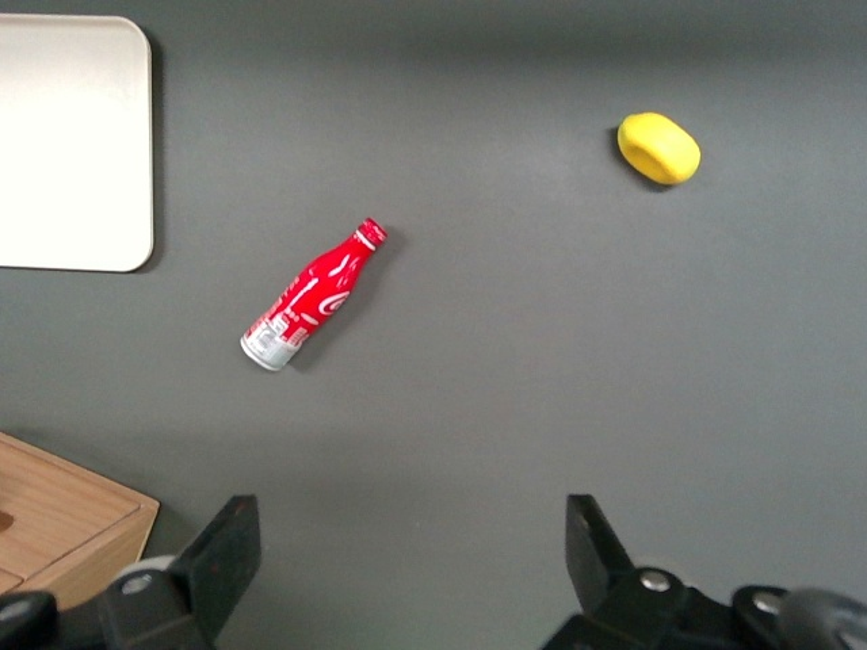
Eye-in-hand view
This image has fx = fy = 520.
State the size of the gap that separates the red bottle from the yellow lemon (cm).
25.2 centimetres
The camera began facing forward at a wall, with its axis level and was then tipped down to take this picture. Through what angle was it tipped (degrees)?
84°
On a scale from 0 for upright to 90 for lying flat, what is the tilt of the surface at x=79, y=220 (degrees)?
90°
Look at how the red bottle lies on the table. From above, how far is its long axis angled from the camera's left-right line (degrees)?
47°
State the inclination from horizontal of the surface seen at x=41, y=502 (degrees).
77°
